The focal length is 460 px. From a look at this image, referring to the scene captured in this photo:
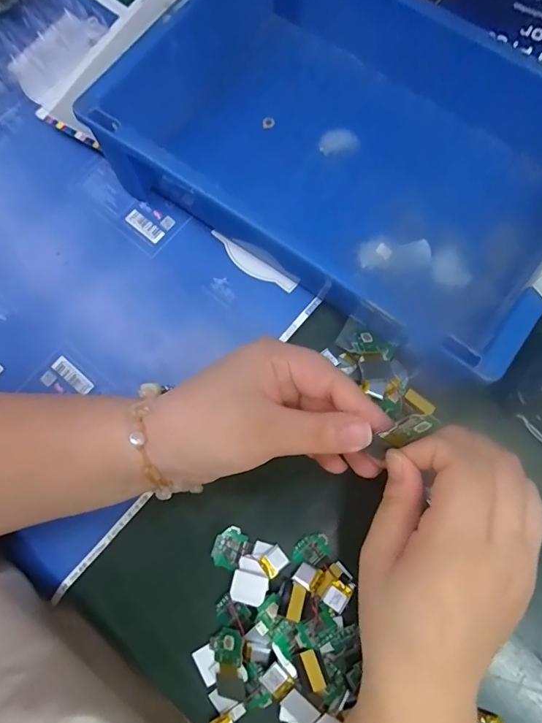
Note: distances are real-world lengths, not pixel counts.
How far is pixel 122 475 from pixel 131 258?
17.5cm

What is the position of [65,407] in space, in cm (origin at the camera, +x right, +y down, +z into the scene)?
(-11.4, 2.7, 26.1)

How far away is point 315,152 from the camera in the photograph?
34.8 cm

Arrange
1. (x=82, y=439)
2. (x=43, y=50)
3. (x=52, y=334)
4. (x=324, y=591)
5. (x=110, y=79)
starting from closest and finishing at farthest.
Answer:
(x=82, y=439) → (x=324, y=591) → (x=110, y=79) → (x=52, y=334) → (x=43, y=50)

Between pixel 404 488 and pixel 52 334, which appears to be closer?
pixel 404 488

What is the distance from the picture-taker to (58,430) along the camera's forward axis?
250mm

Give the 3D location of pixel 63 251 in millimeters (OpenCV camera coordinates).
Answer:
(-154, -80, 356)

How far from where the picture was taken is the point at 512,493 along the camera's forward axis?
0.643 feet

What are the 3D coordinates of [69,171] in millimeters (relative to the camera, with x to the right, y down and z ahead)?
(-153, -143, 371)

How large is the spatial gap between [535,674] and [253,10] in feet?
1.642

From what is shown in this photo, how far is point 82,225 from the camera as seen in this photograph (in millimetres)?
360

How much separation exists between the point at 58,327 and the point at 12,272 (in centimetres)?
5.3

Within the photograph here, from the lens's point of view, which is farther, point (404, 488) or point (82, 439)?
point (82, 439)

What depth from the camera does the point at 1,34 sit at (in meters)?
0.403

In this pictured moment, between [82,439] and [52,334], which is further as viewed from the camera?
[52,334]

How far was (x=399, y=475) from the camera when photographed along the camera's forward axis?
0.217 meters

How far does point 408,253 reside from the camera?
12.45 inches

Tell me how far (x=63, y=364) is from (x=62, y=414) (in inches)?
3.46

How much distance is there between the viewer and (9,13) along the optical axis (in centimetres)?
40.4

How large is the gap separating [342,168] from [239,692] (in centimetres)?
35.7

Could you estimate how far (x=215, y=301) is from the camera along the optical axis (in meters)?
0.335

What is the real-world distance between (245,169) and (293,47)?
0.119 m

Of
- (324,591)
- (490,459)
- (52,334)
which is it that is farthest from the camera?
(52,334)
